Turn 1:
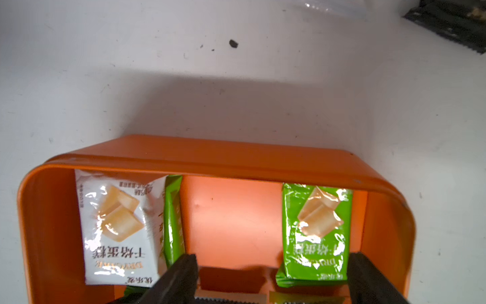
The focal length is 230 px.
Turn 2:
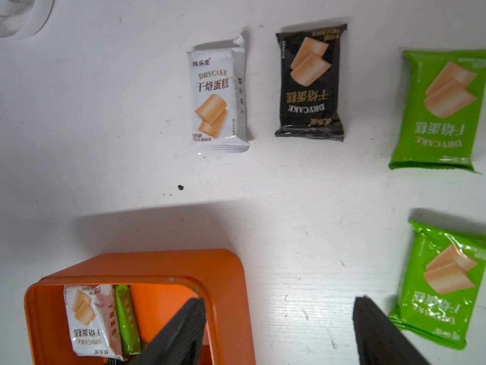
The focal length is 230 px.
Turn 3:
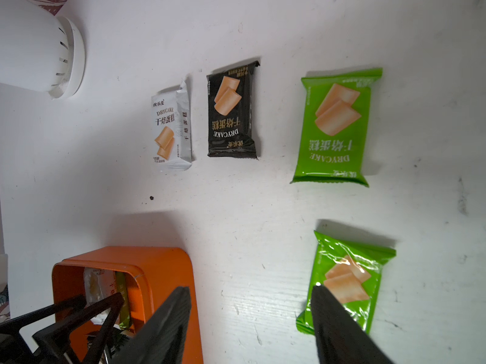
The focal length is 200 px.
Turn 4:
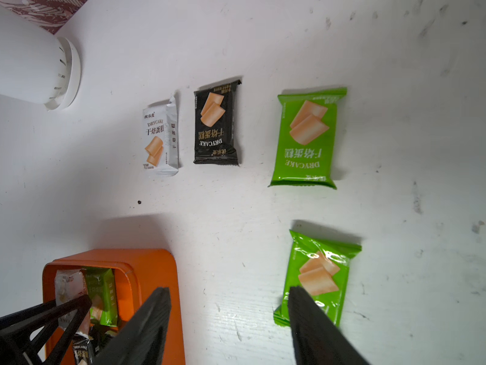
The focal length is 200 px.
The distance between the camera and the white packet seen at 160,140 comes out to 23 cm.
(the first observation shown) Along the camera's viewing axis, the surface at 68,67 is 16 cm out.
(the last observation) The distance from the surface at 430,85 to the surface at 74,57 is 46 cm.
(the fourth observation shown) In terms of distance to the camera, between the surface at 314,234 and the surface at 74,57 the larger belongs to the surface at 74,57.
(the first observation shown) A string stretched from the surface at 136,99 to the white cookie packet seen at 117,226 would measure 8 cm.
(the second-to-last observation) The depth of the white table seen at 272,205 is 18 cm.
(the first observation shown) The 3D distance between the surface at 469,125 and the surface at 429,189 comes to 5 cm.
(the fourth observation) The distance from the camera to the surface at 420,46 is 16 cm.
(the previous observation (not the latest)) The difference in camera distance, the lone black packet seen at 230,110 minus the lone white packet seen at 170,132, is -4 cm.
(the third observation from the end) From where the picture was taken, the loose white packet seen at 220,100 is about 19 cm away.
